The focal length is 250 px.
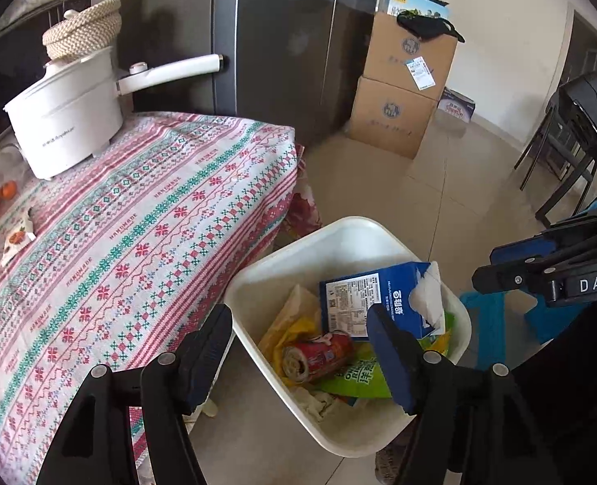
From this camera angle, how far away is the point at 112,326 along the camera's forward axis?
0.479 ft

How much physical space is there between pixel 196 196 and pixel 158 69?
28.9cm

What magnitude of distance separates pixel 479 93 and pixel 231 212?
247.2 cm

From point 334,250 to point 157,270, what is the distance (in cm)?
22.0

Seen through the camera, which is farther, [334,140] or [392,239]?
[334,140]

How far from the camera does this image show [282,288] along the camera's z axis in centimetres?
30.3

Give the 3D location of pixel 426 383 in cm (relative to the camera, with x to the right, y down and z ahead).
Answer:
(3.8, 4.2, 6.0)

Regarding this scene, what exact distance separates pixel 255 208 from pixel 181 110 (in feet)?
1.530

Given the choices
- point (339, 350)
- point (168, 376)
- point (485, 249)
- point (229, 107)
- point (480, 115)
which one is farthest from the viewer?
point (480, 115)

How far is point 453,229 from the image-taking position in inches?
27.48

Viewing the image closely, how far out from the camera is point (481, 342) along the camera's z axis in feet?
1.306

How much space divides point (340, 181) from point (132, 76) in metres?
0.650

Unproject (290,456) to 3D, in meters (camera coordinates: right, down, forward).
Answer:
(-0.015, 0.358, 0.307)

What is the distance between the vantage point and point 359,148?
3.122 ft

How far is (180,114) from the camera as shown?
38.5cm

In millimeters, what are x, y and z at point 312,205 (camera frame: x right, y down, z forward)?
(23, -60, 405)

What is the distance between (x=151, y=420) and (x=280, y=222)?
9.93 inches

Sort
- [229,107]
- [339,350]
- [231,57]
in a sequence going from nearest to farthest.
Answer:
[339,350], [231,57], [229,107]

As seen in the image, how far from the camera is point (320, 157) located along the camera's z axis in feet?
2.812

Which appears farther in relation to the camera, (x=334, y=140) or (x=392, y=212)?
(x=334, y=140)

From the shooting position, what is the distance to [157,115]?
38.6 cm

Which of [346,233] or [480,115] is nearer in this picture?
[346,233]

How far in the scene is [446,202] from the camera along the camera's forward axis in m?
0.788
